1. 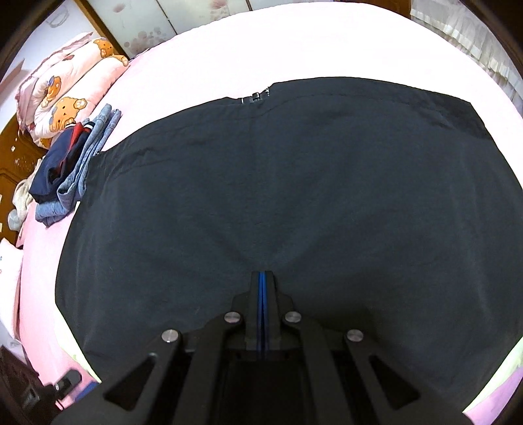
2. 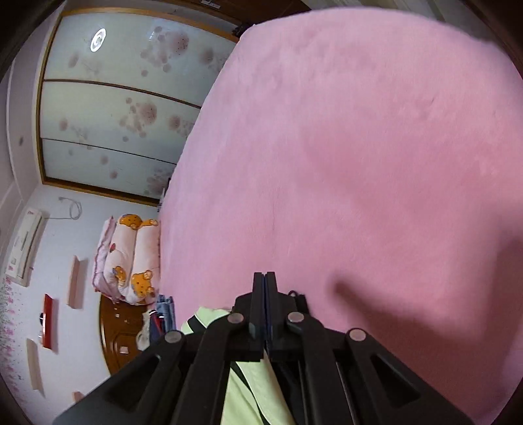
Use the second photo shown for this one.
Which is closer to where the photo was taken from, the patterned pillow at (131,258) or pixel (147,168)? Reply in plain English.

The patterned pillow at (131,258) is nearer.

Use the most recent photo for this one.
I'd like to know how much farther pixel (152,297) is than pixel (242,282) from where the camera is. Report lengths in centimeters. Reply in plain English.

98.7 cm farther.

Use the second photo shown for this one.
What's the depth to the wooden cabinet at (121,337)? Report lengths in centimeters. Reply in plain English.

Roughly 116.4 cm from the viewpoint.

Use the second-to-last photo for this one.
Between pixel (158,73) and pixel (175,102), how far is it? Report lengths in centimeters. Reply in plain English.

~32.1 cm

